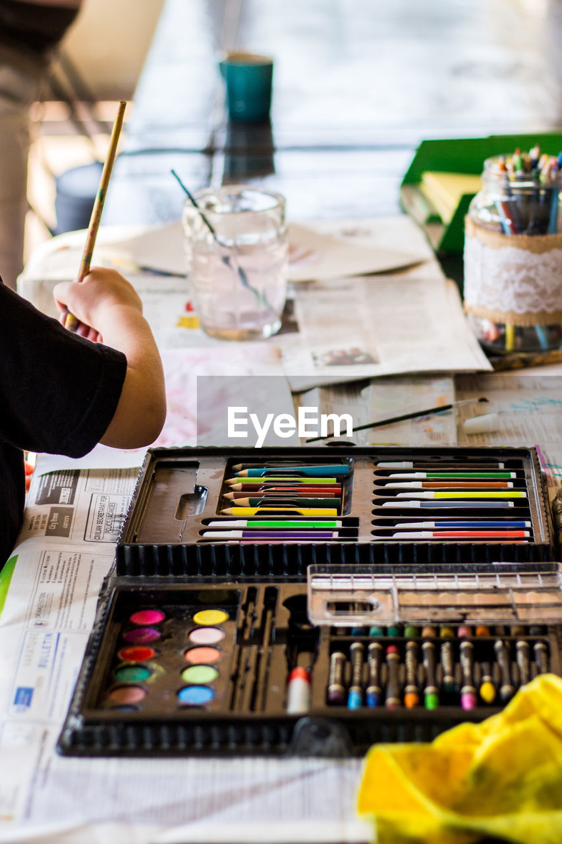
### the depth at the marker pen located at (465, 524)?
1.27 m

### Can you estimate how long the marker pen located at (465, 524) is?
0.12 m

